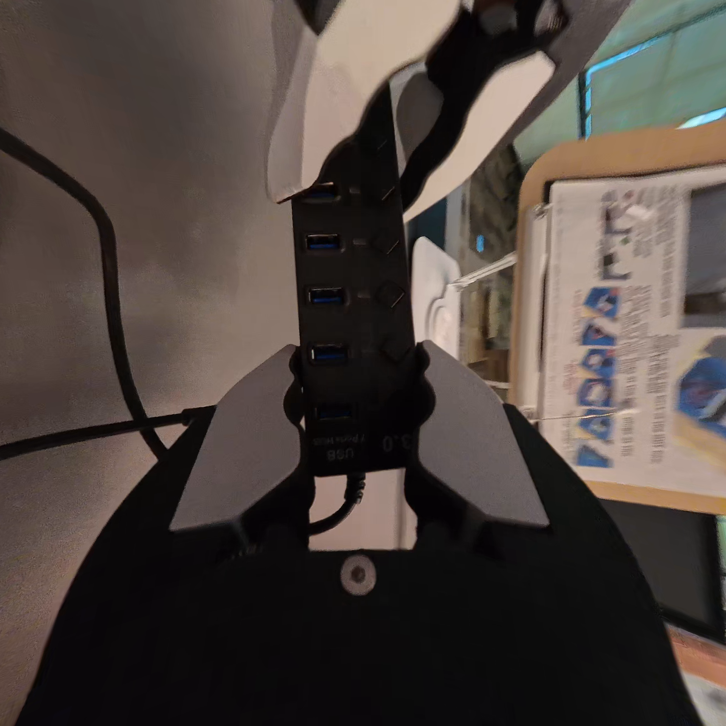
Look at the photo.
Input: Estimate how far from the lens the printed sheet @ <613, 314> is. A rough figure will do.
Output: The depth is 28 cm.
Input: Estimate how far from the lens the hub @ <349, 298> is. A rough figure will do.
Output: The depth is 12 cm.
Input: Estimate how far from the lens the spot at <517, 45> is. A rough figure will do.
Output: The depth is 10 cm.
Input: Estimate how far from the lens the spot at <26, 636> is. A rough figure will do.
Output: The depth is 13 cm.
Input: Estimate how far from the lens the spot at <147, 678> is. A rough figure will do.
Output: The depth is 4 cm.
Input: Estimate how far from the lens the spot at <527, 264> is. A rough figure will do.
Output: The depth is 29 cm.
